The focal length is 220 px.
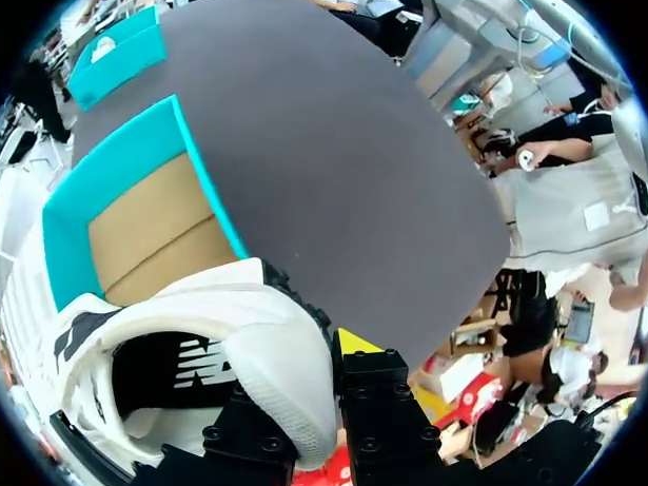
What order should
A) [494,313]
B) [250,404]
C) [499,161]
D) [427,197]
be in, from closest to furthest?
[250,404], [427,197], [494,313], [499,161]

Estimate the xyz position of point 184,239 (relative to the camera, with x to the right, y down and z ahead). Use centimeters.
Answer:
(-22.0, -0.5, 30.5)

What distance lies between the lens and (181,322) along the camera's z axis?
0.068 meters

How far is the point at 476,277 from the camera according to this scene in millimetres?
451

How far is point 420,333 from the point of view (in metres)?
0.388

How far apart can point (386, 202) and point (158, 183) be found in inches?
16.73

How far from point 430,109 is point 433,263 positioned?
45.5cm

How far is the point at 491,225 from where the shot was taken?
50.0 centimetres

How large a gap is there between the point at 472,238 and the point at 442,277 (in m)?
0.153

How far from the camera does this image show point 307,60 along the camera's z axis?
439mm

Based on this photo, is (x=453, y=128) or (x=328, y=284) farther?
(x=453, y=128)

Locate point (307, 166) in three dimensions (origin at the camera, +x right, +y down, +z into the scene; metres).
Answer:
(-0.030, -0.138, 0.384)

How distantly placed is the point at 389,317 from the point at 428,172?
13.13 inches

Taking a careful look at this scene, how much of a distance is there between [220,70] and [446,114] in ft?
4.272

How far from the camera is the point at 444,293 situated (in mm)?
416

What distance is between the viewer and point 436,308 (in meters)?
0.406

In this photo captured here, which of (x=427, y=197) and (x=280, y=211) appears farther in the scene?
(x=427, y=197)

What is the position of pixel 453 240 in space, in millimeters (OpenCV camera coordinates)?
(294, -5, 445)

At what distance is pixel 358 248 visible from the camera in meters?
0.382

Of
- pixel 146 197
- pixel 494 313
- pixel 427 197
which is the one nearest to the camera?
pixel 146 197

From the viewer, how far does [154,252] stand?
0.286 meters

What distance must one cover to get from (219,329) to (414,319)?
1.317 ft

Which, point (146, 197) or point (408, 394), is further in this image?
point (146, 197)
